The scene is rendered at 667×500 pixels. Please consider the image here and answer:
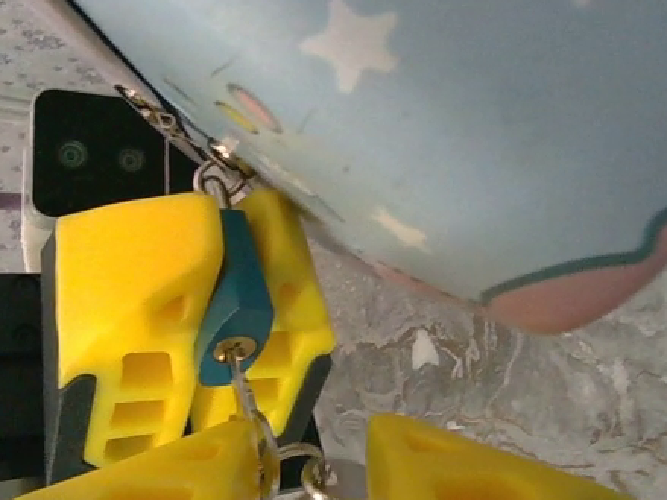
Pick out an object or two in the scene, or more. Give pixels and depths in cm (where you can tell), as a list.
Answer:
- thin metal key [246, 406]
- glossy tin [456, 56]: 4.4 cm
- small teal padlock [236, 291]: 9.6 cm

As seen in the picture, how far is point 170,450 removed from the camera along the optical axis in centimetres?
8.0

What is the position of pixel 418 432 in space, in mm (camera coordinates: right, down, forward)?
(12, 26, 86)

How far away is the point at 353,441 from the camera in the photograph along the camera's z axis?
32.6 cm

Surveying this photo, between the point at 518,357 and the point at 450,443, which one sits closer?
the point at 450,443

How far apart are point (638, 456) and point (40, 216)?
0.574ft

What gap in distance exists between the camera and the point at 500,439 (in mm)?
218

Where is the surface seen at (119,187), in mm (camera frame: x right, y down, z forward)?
(-61, -18, 167)

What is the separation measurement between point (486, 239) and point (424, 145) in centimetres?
1.1

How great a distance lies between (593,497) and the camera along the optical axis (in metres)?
0.068

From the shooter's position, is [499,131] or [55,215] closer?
[499,131]

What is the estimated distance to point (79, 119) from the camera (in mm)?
167

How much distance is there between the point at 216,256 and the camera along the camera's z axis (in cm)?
9.7

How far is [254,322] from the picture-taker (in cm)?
9.8

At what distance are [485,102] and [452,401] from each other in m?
0.218

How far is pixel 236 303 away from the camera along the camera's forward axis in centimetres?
9.5

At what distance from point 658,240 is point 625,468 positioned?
0.146m

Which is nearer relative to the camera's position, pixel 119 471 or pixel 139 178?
pixel 119 471
